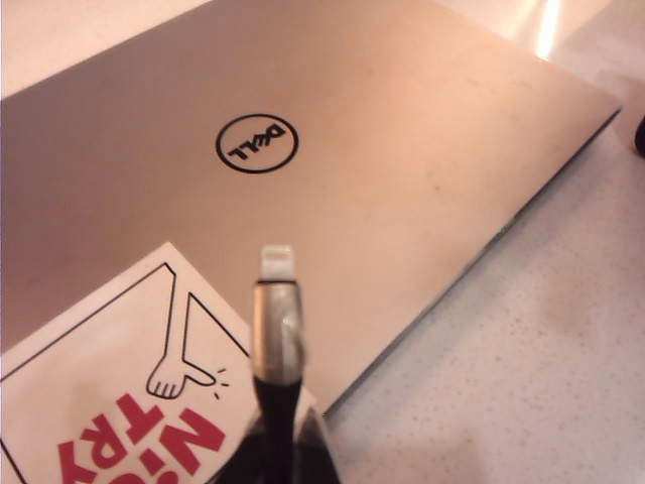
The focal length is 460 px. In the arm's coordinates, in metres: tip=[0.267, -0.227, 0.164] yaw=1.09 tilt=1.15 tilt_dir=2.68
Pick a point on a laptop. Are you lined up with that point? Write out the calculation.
Laptop: at (373, 135)
Going straight down, the gripper lands at: (304, 482)
Gap right in the image ≈ 0.026 m
Gap up in the image ≈ 0.155 m
Image right, in the arm's axes = (cos(yaw), sin(yaw)) = (cos(1.09), sin(1.09)) = (0.462, 0.887)
Image up, in the arm's axes = (-sin(yaw), cos(yaw)) = (-0.887, 0.462)
Move = gap right × image right + gap up × image up = 0.026 × (0.462, 0.887) + 0.155 × (-0.887, 0.462) = (-0.125, 0.095) m
Target = tip + move = (0.267, -0.227) + (-0.125, 0.095) = (0.142, -0.132) m
Distance to move = √((-0.125)² + 0.095²) = 0.157 m
Lined up (within 0.02 m)? 0.157 ≥ 0.02, so no
